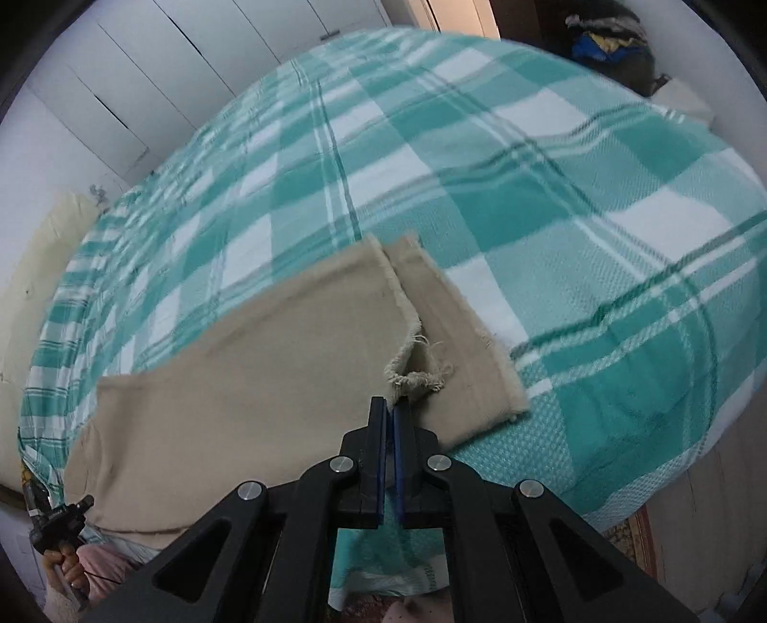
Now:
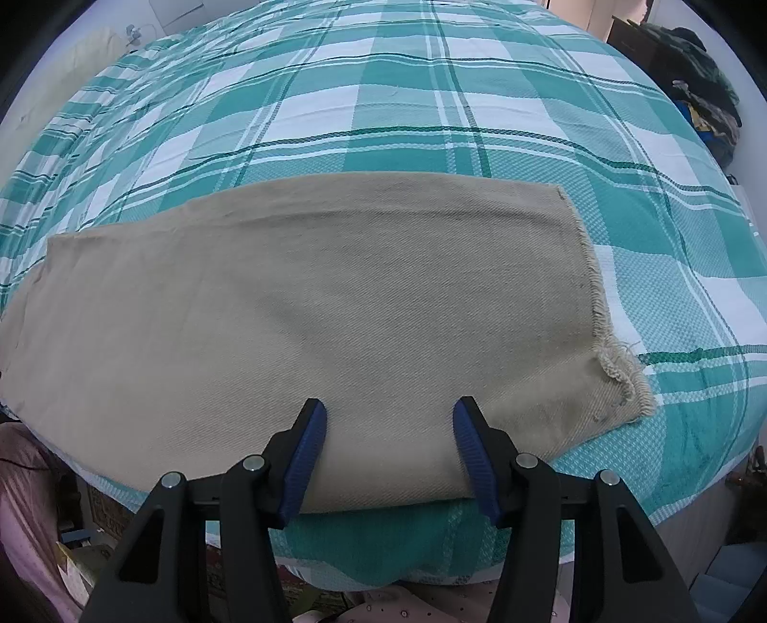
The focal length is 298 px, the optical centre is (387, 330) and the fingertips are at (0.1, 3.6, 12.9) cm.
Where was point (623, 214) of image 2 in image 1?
[499, 211]
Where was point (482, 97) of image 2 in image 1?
[360, 173]
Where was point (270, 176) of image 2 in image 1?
[228, 315]
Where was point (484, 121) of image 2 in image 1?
[360, 200]
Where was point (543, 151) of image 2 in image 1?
[409, 200]
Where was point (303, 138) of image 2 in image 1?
[244, 278]
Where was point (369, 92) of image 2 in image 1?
[279, 217]
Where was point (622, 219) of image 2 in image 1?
[497, 217]
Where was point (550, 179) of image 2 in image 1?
[417, 225]
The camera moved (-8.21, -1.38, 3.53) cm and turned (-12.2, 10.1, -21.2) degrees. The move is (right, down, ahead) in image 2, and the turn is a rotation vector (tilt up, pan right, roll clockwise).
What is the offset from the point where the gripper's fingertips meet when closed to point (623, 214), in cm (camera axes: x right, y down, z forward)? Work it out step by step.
In image 1: (499, 211)
Lens distortion: too large to triangulate
Depth by eye ≈ 13.8 cm
Right of the camera ≈ 15.5 cm
Down from the camera ≈ -7.6 cm
Offset = (right, down, depth) − fingertips = (15.5, -7.6, 13.8) − (0.1, 3.6, 12.9) = (15.4, -11.2, 0.9) cm
Between the fingers? no
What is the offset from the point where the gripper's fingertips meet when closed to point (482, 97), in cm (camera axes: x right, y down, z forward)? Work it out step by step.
In image 1: (360, 173)
Lens distortion: too large to triangulate
Depth by eye ≈ 18.4 cm
Right of the camera ≈ 8.0 cm
Down from the camera ≈ -19.6 cm
Offset = (right, down, depth) − fingertips = (8.0, -19.6, 18.4) − (0.1, 3.6, 12.9) = (7.9, -23.2, 5.5) cm
Between the fingers? no
